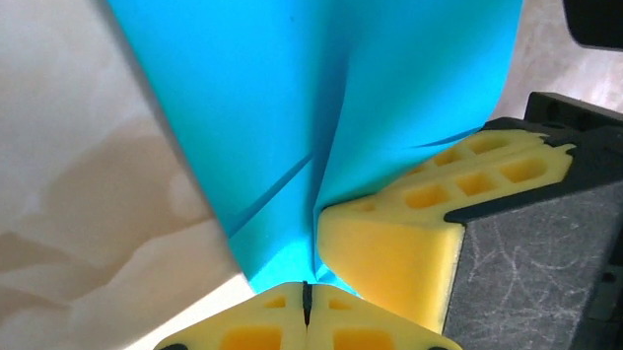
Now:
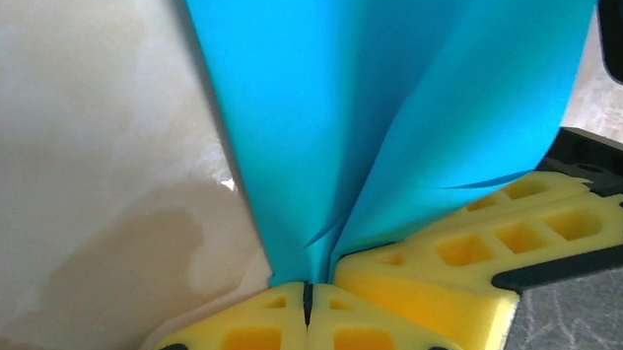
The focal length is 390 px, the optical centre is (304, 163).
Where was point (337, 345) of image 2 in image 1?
on the gripper
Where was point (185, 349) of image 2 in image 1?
on the gripper
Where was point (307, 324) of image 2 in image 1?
on the gripper
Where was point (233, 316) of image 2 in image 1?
moved
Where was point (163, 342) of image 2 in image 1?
on the gripper
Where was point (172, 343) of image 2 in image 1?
on the gripper
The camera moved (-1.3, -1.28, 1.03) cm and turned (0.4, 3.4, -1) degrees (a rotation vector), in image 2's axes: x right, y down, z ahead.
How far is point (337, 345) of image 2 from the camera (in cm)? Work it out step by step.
Same point in image 1: it moves with the camera, so can't triangulate
Estimated depth ≈ 6.9 cm
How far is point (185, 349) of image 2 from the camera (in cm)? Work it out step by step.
Same point in image 1: it moves with the camera, so can't triangulate
Estimated depth ≈ 6.2 cm
